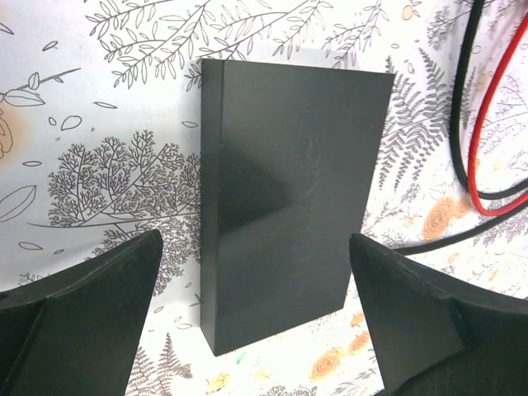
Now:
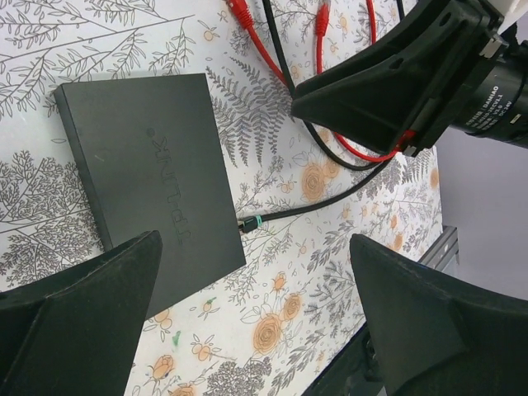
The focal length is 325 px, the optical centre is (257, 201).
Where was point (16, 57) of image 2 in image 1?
[171, 0]
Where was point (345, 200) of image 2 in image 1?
[459, 243]
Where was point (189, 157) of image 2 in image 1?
[335, 181]
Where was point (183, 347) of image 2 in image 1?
[243, 367]
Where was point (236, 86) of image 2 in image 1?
[410, 89]
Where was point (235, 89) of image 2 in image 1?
[407, 93]
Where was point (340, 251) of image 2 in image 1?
hidden
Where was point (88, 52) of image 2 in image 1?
[260, 9]
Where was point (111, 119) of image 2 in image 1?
[268, 120]
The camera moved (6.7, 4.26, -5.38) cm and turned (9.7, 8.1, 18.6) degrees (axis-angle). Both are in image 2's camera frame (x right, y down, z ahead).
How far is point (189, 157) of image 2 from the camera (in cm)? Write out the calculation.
Match in image 1: (335, 181)
Lens distortion: small
Without the rotation = (335, 181) rotated by (-9.7, -8.1, -18.6) degrees = (287, 219)
Disparity in x = 287 - 189 = 98 px
Pixels from centre = 287 - 257 = 30 px
Depth = (focal length * move right - pixels from centre * move ahead) / disparity = (325 * 6.7 - 30 * (-5.38)) / 98 = (2177.5 - (-161.4)) / 98 = 2338.9 / 98 = 23.9 cm
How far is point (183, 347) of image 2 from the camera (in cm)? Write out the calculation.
Match in image 1: (243, 367)
Lens distortion: small
Without the rotation = (243, 367) rotated by (-9.7, -8.1, -18.6) degrees = (263, 447)
Disparity in y = 447 - 347 = 100 px
Pixels from centre = 447 - 201 = 246 px
Depth = (focal length * move down - pixels from centre * move ahead) / disparity = (325 * 4.26 - 246 * (-5.38)) / 100 = (1384.5 - (-1323.48)) / 100 = 2707.98 / 100 = 27.1 cm
